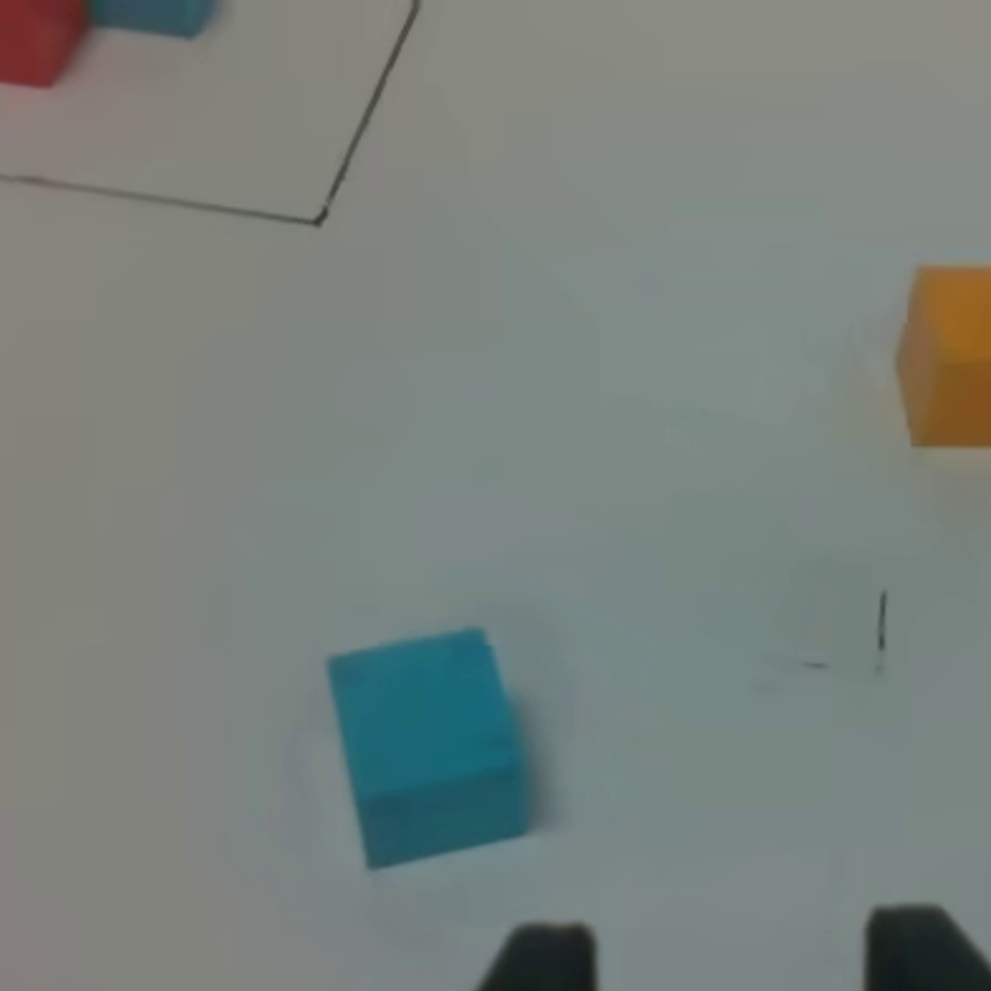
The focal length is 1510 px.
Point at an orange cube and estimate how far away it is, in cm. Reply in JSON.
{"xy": [982, 354], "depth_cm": 45.0}
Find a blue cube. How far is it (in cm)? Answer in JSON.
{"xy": [429, 742], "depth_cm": 36.1}
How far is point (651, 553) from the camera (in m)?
0.451
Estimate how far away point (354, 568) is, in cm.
44.1
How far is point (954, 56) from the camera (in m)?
0.617
